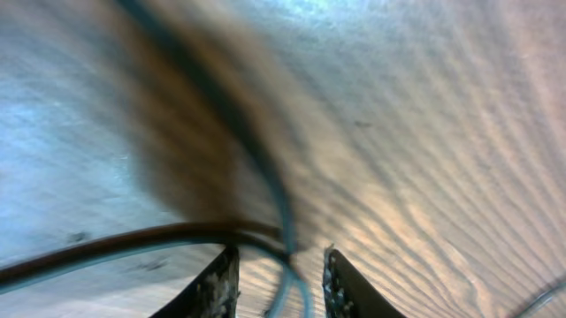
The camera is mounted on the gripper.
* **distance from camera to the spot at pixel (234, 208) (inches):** 3.3
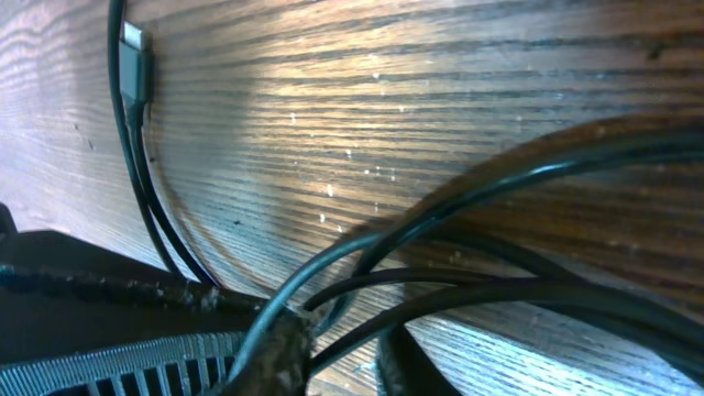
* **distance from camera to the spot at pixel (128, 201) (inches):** 8.1
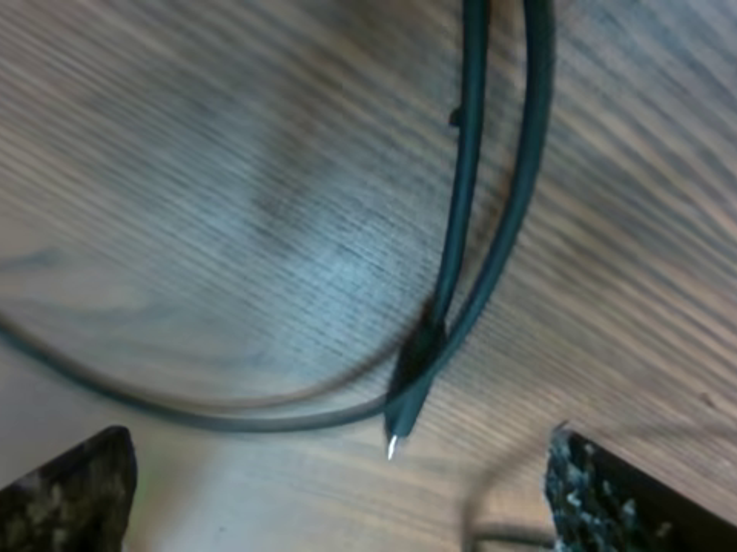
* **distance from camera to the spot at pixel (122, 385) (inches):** 5.9
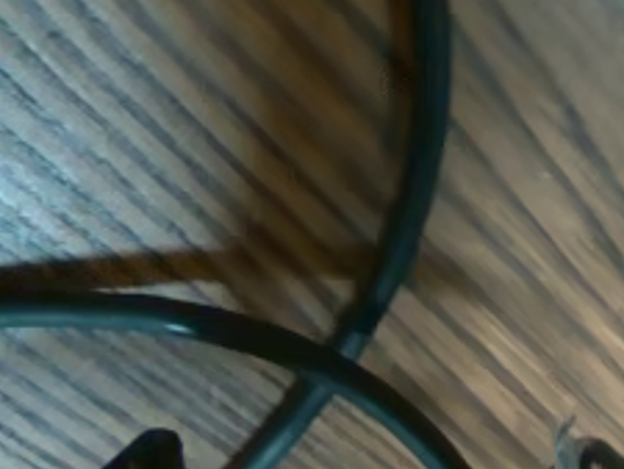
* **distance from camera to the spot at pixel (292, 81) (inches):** 3.7
